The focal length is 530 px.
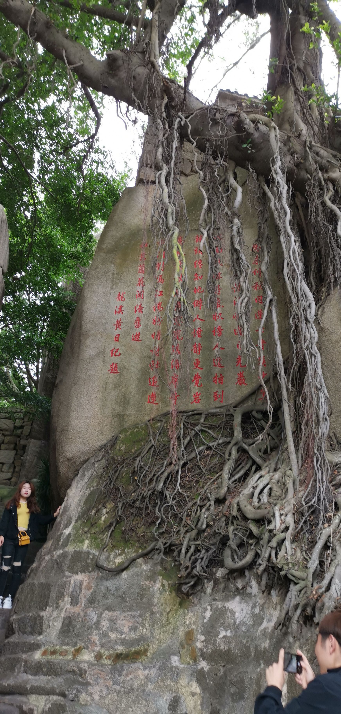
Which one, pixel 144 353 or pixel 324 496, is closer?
pixel 324 496

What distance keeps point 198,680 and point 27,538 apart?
89.5 inches

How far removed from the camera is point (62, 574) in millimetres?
3969

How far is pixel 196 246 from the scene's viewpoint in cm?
557

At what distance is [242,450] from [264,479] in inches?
22.7

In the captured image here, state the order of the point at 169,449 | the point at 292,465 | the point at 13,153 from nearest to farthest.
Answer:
the point at 292,465
the point at 169,449
the point at 13,153

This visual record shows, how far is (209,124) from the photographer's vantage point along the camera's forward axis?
452 centimetres

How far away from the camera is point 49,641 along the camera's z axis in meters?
3.59

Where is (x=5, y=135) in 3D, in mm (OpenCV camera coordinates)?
(-2156, -2885, 6977)

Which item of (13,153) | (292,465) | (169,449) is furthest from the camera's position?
(13,153)

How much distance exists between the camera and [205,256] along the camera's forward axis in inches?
217

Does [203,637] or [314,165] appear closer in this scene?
[203,637]

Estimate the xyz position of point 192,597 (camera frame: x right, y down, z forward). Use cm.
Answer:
(14, 158, 352)

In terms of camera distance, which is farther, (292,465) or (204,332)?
(204,332)

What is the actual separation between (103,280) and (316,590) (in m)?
3.73

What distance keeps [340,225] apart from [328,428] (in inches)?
65.0

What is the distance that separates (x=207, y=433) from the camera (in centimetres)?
465

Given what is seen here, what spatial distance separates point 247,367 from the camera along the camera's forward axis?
16.6ft

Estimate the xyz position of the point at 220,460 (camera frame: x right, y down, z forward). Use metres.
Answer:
(0.41, 0.85, 4.39)

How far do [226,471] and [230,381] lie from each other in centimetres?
114

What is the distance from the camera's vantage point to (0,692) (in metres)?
3.19

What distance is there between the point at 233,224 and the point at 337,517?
236 centimetres

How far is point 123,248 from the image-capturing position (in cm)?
568
